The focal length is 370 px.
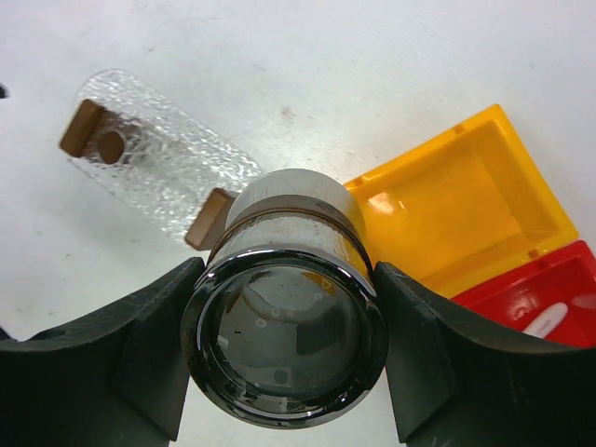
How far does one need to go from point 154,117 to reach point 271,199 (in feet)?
1.16

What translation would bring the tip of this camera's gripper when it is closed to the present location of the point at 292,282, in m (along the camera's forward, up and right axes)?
(-0.035, 0.000, 0.002)

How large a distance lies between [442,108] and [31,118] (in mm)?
511

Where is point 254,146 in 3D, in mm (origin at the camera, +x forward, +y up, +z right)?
(409, 84, -46)

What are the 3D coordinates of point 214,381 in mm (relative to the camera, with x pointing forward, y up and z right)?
(110, -48, -25)

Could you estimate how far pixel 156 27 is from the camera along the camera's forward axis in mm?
440

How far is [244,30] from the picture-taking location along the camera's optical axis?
0.41 metres

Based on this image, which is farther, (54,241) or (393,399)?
(54,241)

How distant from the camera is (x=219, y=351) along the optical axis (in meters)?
0.11

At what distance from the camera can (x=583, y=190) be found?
1.101 feet

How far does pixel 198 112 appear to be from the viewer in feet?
1.40

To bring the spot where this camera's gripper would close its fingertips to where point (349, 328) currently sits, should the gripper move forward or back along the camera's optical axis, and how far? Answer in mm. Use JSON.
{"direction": "back", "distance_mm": 35}

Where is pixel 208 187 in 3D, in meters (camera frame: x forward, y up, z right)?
(0.417, 0.039, -0.100)

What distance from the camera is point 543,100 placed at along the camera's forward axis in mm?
345

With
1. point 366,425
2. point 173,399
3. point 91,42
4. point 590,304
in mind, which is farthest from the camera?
point 91,42

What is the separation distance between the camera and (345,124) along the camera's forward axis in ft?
1.27

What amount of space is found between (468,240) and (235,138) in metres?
0.27

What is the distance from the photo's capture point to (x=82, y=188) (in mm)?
460

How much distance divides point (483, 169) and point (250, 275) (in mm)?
321

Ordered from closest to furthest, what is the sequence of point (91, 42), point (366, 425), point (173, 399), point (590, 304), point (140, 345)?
point (140, 345)
point (173, 399)
point (590, 304)
point (366, 425)
point (91, 42)

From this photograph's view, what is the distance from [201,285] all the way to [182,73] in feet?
1.29

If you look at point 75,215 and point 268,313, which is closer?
point 268,313

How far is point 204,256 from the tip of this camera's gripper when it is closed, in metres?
0.29

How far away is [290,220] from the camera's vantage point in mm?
122

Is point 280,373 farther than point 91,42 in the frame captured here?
No

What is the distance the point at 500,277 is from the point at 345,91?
0.23 meters

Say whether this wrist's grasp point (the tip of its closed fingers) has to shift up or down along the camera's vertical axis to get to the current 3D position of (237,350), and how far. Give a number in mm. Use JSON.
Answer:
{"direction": "down", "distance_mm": 22}
